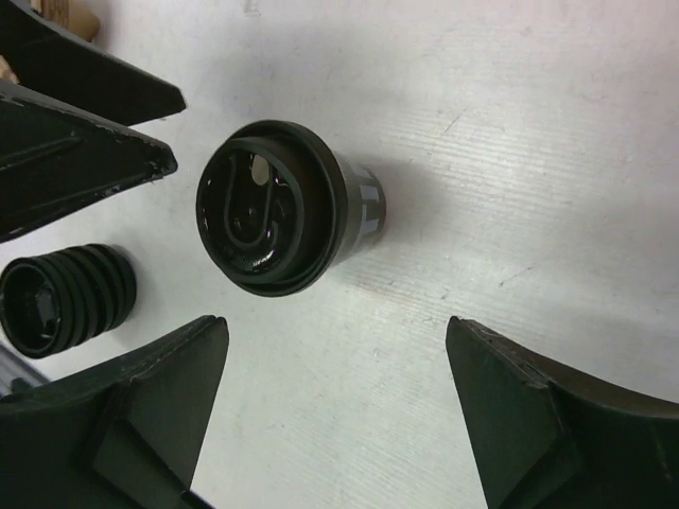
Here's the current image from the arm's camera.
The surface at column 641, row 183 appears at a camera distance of 8.3 inches.
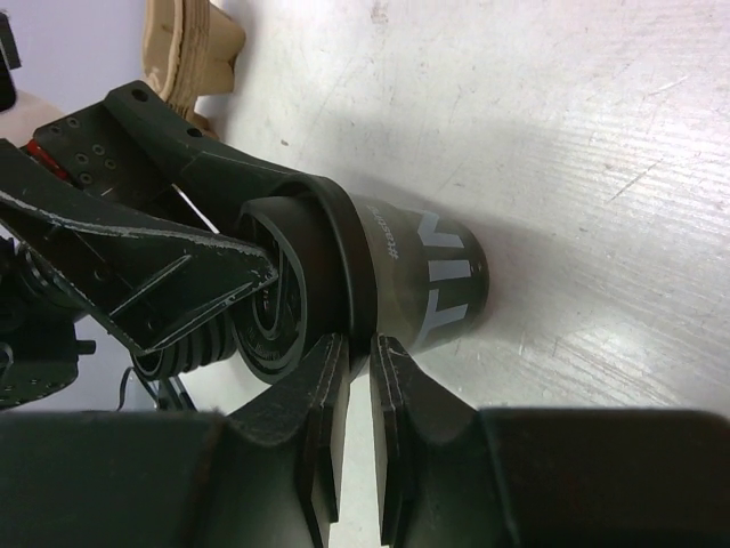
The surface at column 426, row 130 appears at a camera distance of 9.6 inches.
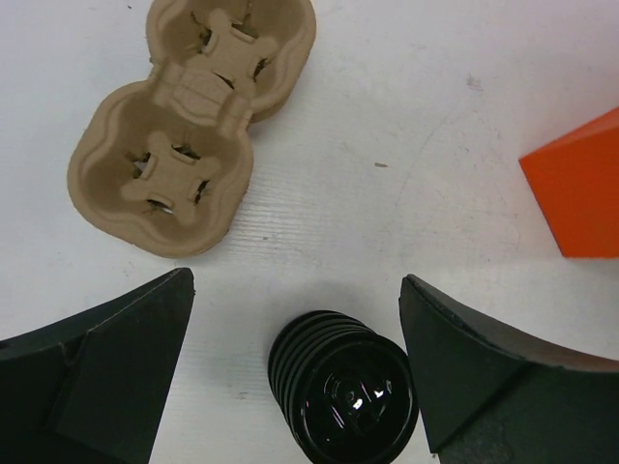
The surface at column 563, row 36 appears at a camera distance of 15.4 inches.
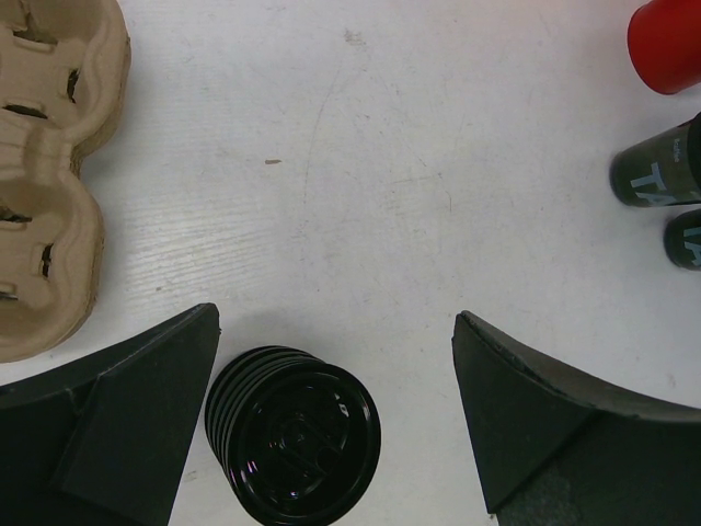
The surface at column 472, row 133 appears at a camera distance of 15.4 inches.
